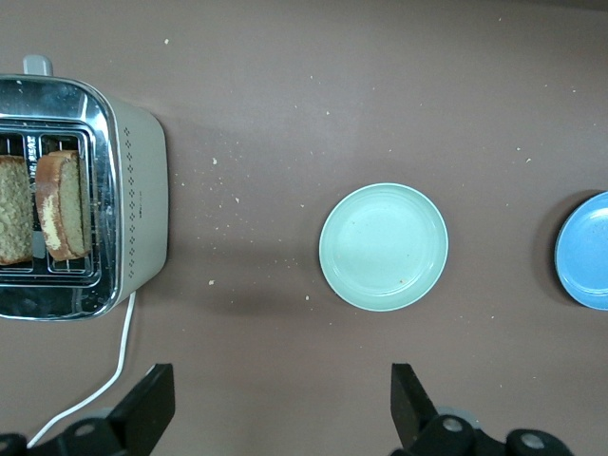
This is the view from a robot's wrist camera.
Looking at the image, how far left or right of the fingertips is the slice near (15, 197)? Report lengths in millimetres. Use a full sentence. The side-to-side move that centers the gripper on the slice near (15, 197) is 282 millimetres left.
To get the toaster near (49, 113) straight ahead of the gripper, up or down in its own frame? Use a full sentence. In the gripper's own frame, the vertical direction toward the toaster near (49, 113) is up.
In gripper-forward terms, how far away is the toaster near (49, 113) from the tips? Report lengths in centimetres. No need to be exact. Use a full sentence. Only counting the approach direction, the toaster near (49, 113) is forward of the fingertip plane by 20 centimetres.
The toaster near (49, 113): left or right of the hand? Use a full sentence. To grasp the toaster near (49, 113), the jaws have to slide left.
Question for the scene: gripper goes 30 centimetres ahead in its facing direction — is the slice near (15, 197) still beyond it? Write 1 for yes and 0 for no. 0
